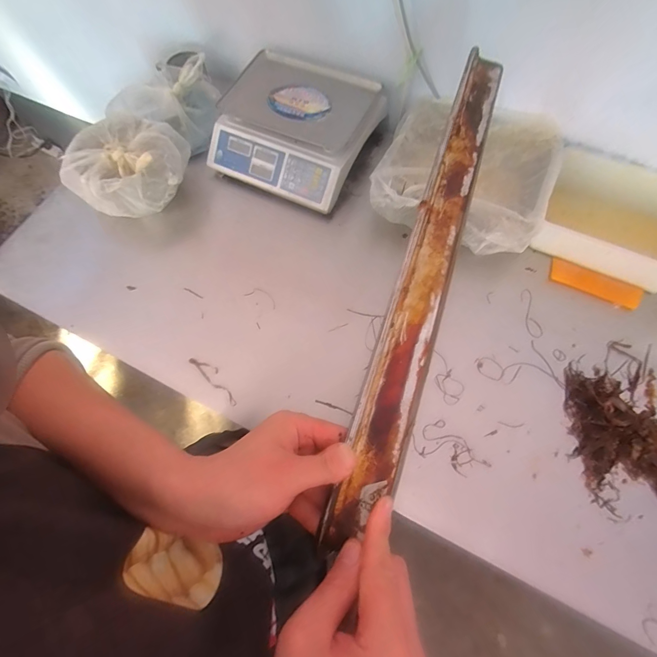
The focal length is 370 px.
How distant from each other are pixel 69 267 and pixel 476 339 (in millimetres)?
955

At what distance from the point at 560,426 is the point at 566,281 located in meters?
0.31

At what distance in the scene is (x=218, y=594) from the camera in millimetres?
273

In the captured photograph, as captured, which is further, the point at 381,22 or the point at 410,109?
the point at 381,22

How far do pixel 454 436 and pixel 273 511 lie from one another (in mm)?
505

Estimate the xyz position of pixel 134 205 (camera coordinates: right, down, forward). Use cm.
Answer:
(-45.5, -28.9, 85.6)

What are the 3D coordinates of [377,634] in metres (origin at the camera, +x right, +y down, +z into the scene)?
(0.028, 0.173, 0.207)

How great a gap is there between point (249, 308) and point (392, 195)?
0.38 metres

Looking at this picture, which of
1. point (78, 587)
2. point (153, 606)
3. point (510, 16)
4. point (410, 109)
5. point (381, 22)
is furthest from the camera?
point (381, 22)

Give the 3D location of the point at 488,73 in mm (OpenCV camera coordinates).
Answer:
(195, -311, 445)

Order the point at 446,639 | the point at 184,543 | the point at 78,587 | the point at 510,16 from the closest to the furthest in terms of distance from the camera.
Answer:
the point at 78,587 → the point at 184,543 → the point at 510,16 → the point at 446,639

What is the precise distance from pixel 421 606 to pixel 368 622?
1.30m

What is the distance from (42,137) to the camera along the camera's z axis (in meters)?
2.18

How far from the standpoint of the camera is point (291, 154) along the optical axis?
32.68 inches

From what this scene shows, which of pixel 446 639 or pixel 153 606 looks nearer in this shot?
pixel 153 606

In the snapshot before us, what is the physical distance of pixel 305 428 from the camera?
0.928ft

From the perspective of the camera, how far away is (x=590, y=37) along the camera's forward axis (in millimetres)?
688

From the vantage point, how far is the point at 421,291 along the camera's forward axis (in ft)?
1.11

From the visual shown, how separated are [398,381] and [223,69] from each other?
3.835 ft

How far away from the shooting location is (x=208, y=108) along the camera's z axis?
3.100 feet

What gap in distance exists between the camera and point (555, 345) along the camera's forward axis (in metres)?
0.72

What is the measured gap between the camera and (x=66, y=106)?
6.033 feet

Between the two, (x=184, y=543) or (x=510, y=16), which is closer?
(x=184, y=543)
